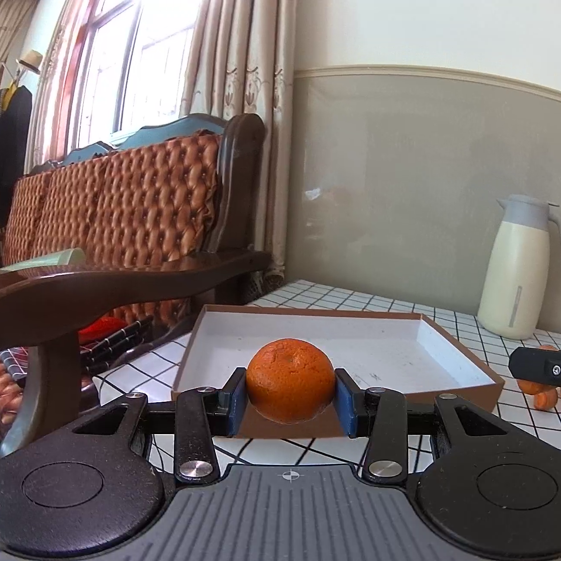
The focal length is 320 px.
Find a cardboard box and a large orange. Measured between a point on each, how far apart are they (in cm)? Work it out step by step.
Cardboard box: at (404, 353), depth ≈ 43.4 cm
Large orange: at (290, 376), depth ≈ 12.7 cm
Offset in the image plane ≈ 16.8 cm
Depth offset = 43.4 - 12.7 = 30.7 cm
Total distance = √(offset in the image plane² + depth offset²) = √(16.8² + 30.7²) = 35.0 cm
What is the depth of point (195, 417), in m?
0.083
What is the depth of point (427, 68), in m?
0.565
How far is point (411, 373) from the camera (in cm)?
38.4
